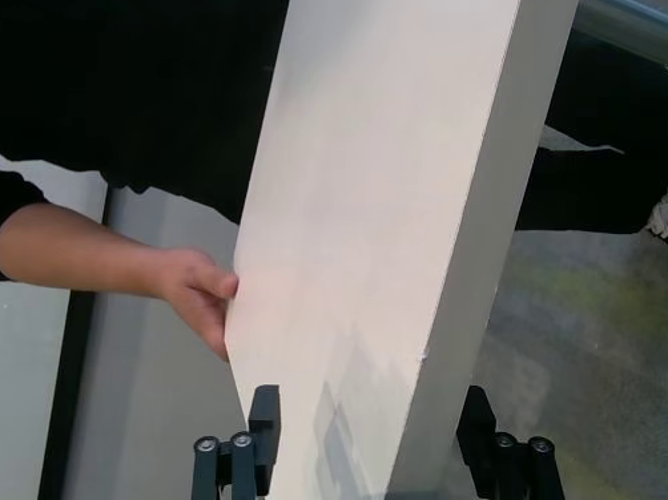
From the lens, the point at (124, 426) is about 1319 millimetres away.
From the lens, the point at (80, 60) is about 487 millimetres away.
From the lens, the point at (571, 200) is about 811 millimetres away.
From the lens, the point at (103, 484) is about 1326 millimetres away.
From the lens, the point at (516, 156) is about 126 millimetres away.
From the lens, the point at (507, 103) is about 123 millimetres away.
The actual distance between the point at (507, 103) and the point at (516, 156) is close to 13 millimetres.
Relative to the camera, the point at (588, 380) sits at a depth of 1031 millimetres.
